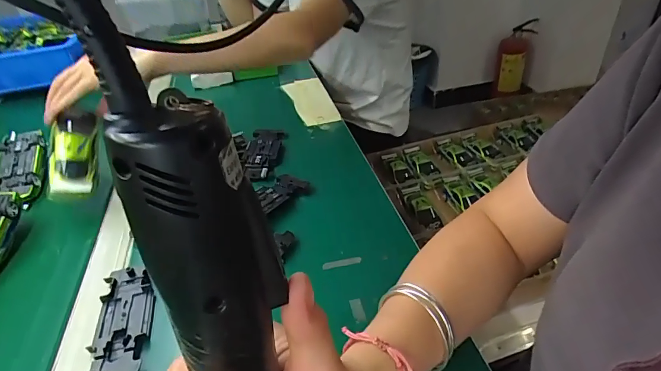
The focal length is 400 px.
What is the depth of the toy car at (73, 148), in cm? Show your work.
Endpoints: (72, 107), (71, 198)
Real span: about 11.5 cm
Span in pixels = sqrt((72 - 71)^2 + (198 - 107)^2) = 91 px
Depth = focal length * real span / span in pixels = 400 * 11.5 / 91 = 50.5 cm
